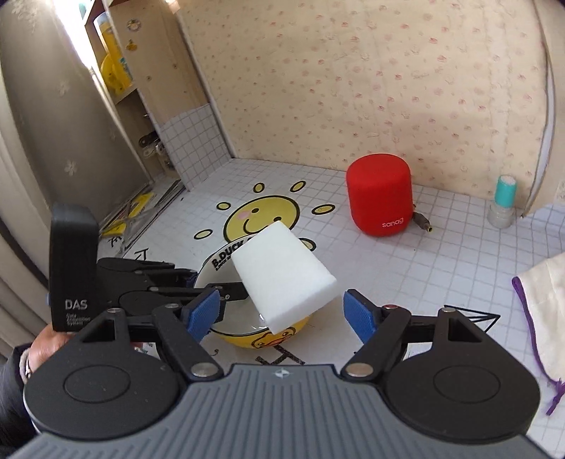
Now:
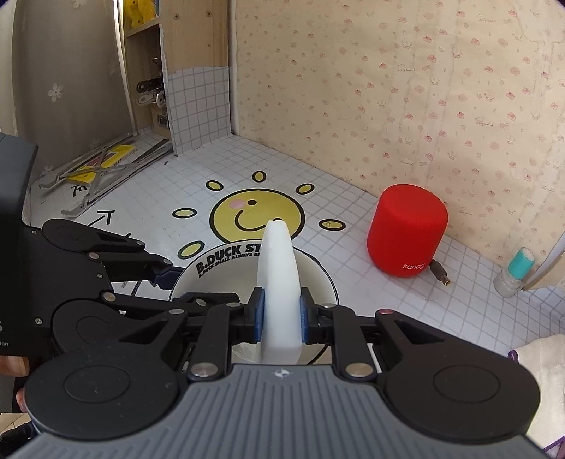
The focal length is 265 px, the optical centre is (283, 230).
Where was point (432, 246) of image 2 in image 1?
[405, 201]
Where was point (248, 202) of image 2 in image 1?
[252, 211]
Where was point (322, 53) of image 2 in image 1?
[272, 69]
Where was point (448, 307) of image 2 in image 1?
[438, 251]
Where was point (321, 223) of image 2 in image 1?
[314, 210]
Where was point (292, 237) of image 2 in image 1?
[290, 228]
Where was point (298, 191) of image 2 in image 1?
[293, 189]
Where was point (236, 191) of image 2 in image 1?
[241, 205]
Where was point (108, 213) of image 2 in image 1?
[144, 251]
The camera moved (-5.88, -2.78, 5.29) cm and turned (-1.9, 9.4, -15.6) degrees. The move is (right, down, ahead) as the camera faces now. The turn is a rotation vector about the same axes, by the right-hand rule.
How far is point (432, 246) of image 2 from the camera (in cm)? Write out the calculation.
Same point in image 1: (405, 201)
Lens distortion: too large to triangulate
Estimated depth ~ 23.5 cm
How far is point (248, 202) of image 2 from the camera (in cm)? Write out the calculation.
Same point in image 1: (252, 211)
Lens distortion: small
With the camera's turn undone = (252, 211) rotated by (1.9, -9.4, 15.6) degrees = (215, 188)
Disparity in x = 215 - 248 = -33 px
Pixels from centre = 215 - 283 = -68 px
Depth = (focal length * move right - pixels from centre * move ahead) / disparity = (265 * (-5.88) - (-68) * 5.29) / (-33) = (-1558.2 - (-359.72)) / (-33) = -1198.48 / (-33) = 36.3 cm
